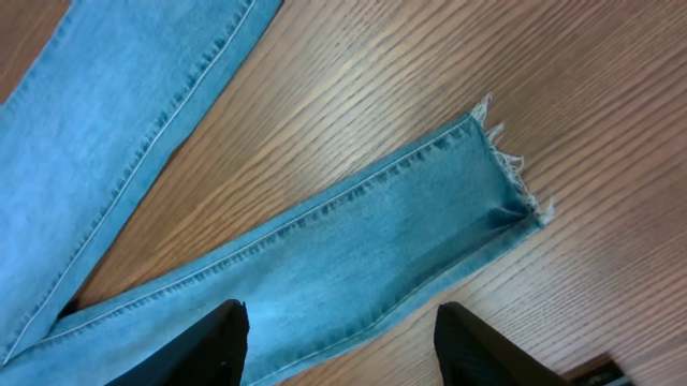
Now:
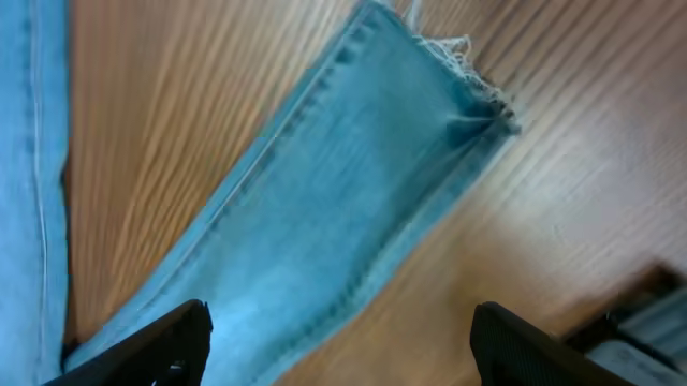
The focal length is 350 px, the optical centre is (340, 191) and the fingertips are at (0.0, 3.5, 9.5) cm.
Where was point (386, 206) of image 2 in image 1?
[428, 255]
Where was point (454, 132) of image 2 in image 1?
[494, 216]
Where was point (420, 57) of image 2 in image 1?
[488, 161]
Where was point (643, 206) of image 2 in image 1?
[607, 307]
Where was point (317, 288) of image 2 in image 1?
[341, 310]
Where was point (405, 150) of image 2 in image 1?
[456, 219]
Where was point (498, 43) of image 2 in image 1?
[540, 166]
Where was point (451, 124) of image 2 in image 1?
[493, 211]
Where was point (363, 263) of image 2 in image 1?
[393, 296]
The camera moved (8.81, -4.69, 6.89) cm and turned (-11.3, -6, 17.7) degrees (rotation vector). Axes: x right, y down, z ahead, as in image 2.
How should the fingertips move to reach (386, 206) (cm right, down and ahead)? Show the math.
Match in image 1: (428, 255)
Lens distortion: small
Corrected for the turn = (428, 255) rotated by (11.3, 6, -17.7) degrees = (472, 151)
Parallax in x = 472 − 386 = 86 px
Pixels from centre = 472 − 340 = 132 px
Depth = (focal length × move right − pixels from centre × move ahead) ÷ parallax = (350 × 8.81 − 132 × 6.89) ÷ 86 = (3083.5 − 909.48) ÷ 86 = 2174.02 ÷ 86 = 25.3 cm
Right of the camera = (x − centre x) × depth ÷ focal length = (386 − 340) × 25.3 ÷ 350 = 3.3 cm
Down from the camera = (y − centre y) × depth ÷ focal length = (206 − 191) × 25.3 ÷ 350 = 1.1 cm
From the fingertips = (right, down, depth) − fingertips = (3.3, 1.1, 25.3) − (0.0, 3.5, 9.5) = (3.3, -2.4, 15.8) cm
Between the fingers? no
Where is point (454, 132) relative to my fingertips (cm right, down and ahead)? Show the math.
Match in image 1: (494, 216)
Lens distortion: small
Corrected for the turn = (494, 216) rotated by (11.3, 6, -17.7) degrees = (532, 89)
Parallax in x = 532 − 454 = 78 px
Pixels from centre = 532 − 340 = 192 px
Depth = (focal length × move right − pixels from centre × move ahead) ÷ parallax = (350 × 8.81 − 192 × 6.89) ÷ 78 = (3083.5 − 1322.88) ÷ 78 = 1760.62 ÷ 78 = 22.6 cm
Right of the camera = (x − centre x) × depth ÷ focal length = (454 − 340) × 22.6 ÷ 350 = 7.4 cm
Down from the camera = (y − centre y) × depth ÷ focal length = (132 − 191) × 22.6 ÷ 350 = -3.8 cm
From the fingertips = (right, down, depth) − fingertips = (7.4, -3.8, 22.6) − (0.0, 3.5, 9.5) = (7.4, -7.3, 13.1) cm
Between the fingers? no
